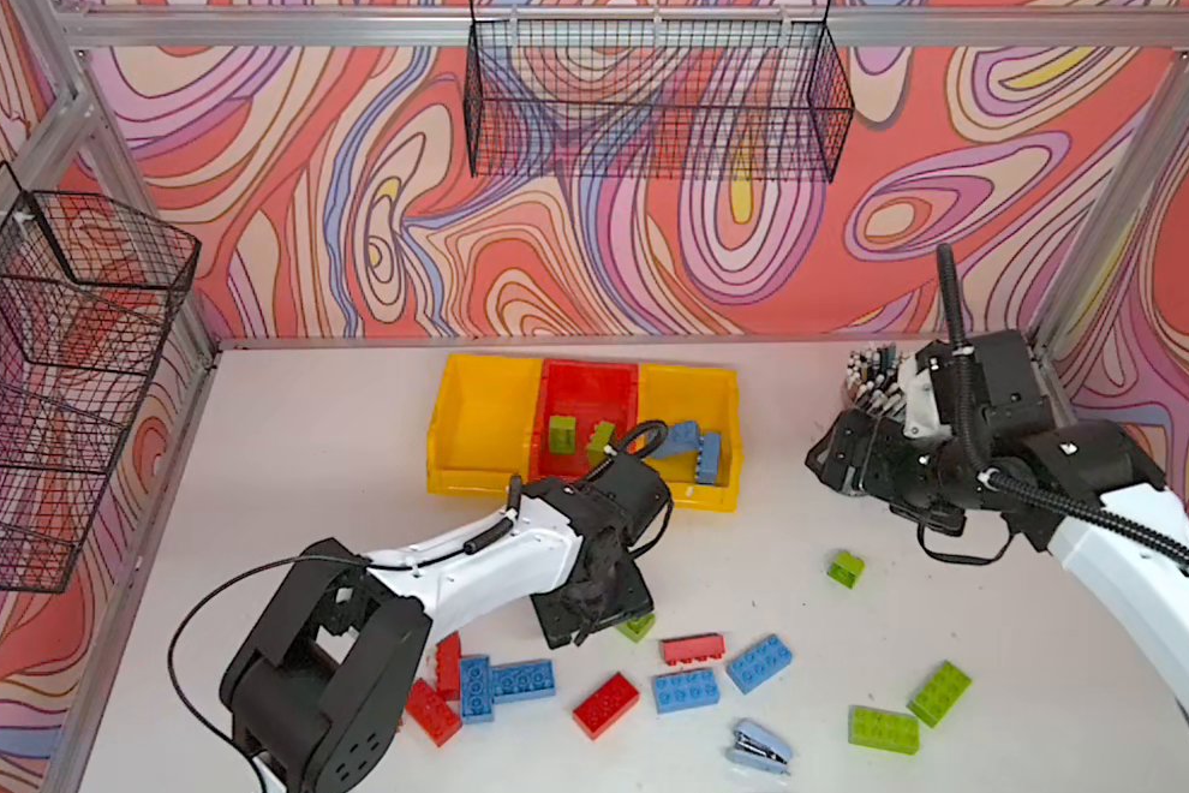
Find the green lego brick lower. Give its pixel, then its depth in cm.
(892, 733), 86.8 cm
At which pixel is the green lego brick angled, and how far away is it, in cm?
(945, 687), 89.6 cm
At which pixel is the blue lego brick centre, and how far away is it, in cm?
(687, 689), 89.9 cm
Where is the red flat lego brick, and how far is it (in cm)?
(685, 649), 94.1 cm
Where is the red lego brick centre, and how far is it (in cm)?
(613, 699), 89.4 cm
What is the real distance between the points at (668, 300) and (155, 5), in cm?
70.6
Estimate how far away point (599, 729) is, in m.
0.878
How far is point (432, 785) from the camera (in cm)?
86.9
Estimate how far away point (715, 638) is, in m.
0.932
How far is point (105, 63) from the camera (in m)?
0.966
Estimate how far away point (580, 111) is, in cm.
104.9
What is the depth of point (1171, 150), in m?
1.028
